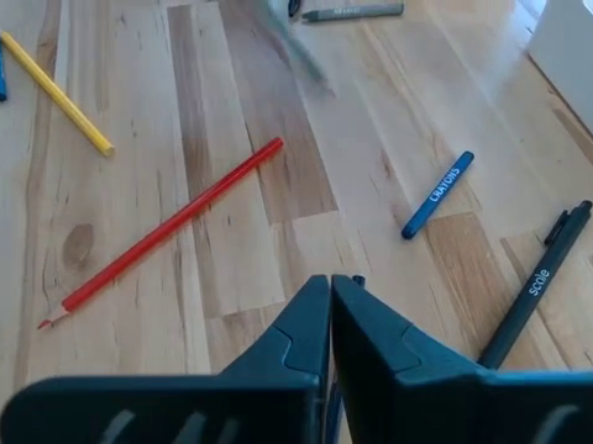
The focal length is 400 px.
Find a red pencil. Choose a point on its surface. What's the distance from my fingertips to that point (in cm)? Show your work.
Where the fingertips would meet: at (334, 291), depth: about 10.9 cm
Red pencil: at (157, 236), depth: about 22.8 cm
Ahead = object depth - fingertip depth = 22.8 - 10.9 = 11.9 cm
Right of the fingertips: about -8.9 cm
Down from the fingertips: about -1.1 cm
Straight-line distance = sqrt(ahead^2 + right^2 + down^2) = sqrt(11.9^2 + (-8.9)^2 + (-1.1)^2) = 14.9 cm
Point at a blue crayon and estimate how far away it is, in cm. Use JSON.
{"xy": [415, 223], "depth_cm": 23.4}
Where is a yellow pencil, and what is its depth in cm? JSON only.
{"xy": [94, 135], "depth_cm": 26.2}
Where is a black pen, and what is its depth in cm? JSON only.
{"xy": [572, 221], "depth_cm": 23.7}
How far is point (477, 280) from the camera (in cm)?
22.3
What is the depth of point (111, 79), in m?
0.295
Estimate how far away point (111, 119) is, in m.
0.276
